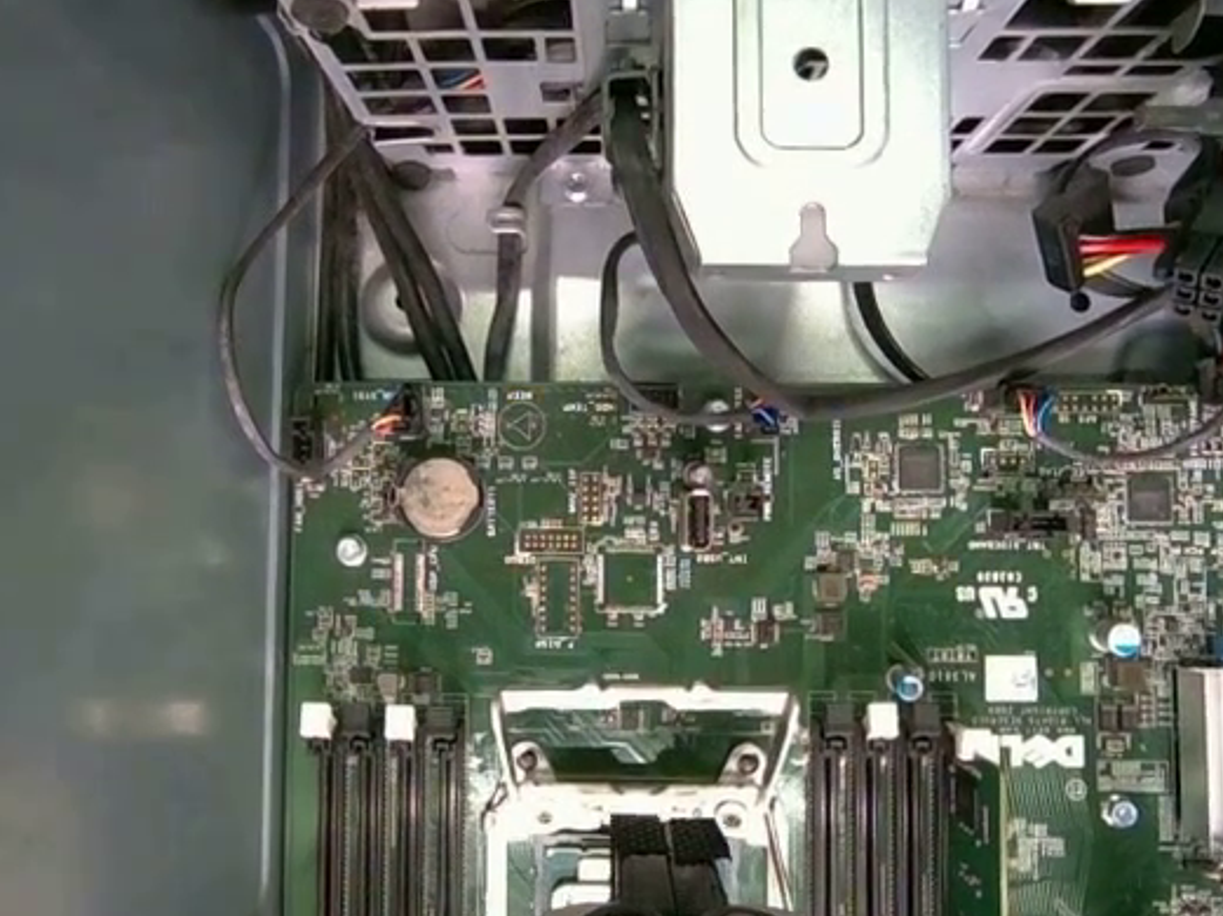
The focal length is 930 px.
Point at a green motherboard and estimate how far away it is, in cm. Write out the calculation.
Position in the image: (888, 647)
Edges: (289, 682), (1176, 700)
Size in pixels = √((1176 − 289)² + (700 − 682)²) = 887 px
Physical size ≈ 22.6 cm
Distance = focal length × physical size ÷ size in pixels = 930 × 22.6 ÷ 887 = 23.7 cm
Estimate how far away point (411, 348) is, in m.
0.26
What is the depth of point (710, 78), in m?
0.16
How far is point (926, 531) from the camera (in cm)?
23.7
